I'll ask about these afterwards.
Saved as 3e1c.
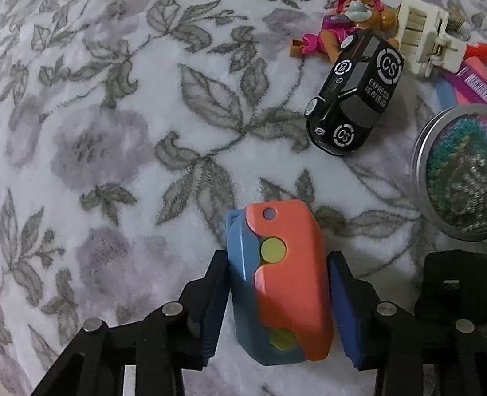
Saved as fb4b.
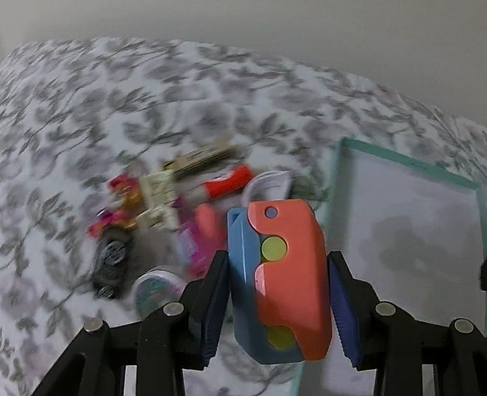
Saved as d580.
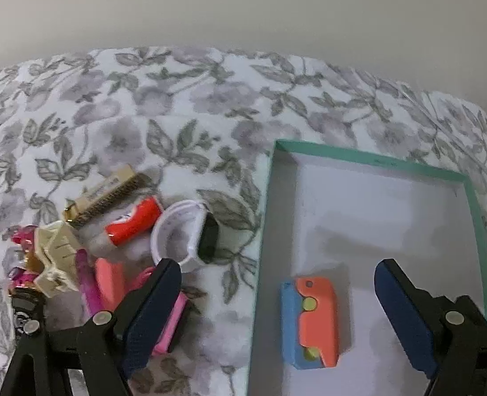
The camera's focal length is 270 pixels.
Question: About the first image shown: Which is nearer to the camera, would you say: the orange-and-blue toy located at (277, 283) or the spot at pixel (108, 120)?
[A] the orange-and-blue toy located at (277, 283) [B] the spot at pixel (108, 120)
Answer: [A]

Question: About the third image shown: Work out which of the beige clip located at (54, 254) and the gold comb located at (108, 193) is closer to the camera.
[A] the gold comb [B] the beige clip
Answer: [B]

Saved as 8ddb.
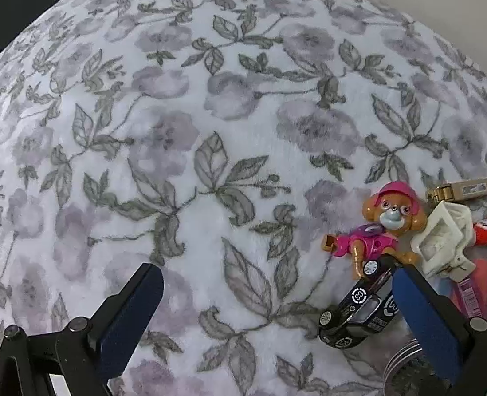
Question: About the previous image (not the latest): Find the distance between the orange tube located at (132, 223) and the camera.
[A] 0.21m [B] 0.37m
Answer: [A]

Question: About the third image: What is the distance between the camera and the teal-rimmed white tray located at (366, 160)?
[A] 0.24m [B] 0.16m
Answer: [A]

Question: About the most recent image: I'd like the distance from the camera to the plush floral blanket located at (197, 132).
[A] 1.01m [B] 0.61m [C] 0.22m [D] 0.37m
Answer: [C]

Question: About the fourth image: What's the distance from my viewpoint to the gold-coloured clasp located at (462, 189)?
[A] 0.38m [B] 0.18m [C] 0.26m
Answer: [B]

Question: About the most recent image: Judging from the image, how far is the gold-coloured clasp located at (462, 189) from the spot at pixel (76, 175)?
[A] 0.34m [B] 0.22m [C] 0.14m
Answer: [A]

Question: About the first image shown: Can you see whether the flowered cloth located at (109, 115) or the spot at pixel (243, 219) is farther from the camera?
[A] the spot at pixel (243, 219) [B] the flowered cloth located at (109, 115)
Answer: [B]

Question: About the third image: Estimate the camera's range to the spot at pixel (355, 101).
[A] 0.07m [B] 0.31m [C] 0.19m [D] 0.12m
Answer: [B]

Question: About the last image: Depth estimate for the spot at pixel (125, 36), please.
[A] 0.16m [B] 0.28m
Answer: [B]

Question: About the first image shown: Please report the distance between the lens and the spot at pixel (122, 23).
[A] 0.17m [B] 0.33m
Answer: [A]

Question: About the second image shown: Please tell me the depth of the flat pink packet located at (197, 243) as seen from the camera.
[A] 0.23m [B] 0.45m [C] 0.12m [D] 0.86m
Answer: [A]

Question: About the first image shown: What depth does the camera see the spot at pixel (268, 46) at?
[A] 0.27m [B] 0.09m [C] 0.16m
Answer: [C]

